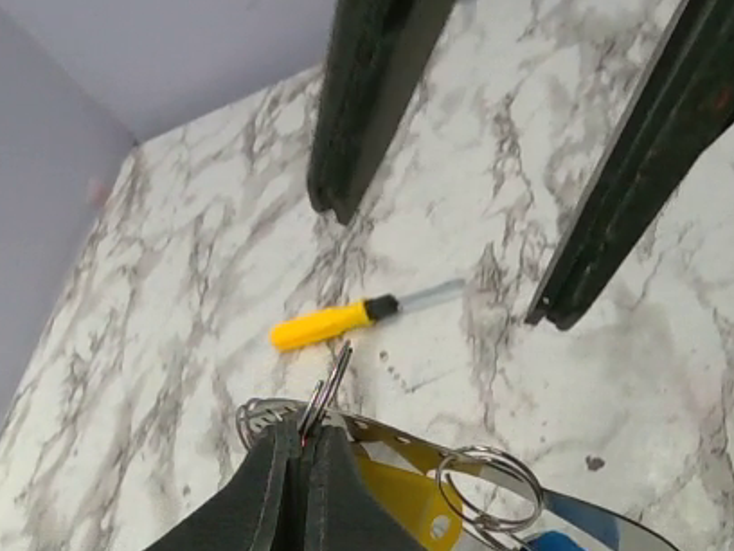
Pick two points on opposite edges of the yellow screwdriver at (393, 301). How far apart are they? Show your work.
Real span ≈ 14.0 cm
Edges: (270, 341), (461, 280)
Span in pixels = √((461 - 270)² + (341 - 280)²) = 201 px
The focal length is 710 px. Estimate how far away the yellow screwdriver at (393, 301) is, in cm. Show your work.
Depth = focal length × real span / span in pixels = 710 × 14.0 / 201 = 49.5 cm
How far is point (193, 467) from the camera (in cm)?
49.6
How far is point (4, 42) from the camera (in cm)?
75.5
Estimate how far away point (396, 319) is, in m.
0.463
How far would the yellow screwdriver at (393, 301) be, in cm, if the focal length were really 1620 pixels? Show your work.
Depth = focal length × real span / span in pixels = 1620 × 14.0 / 201 = 112.8 cm
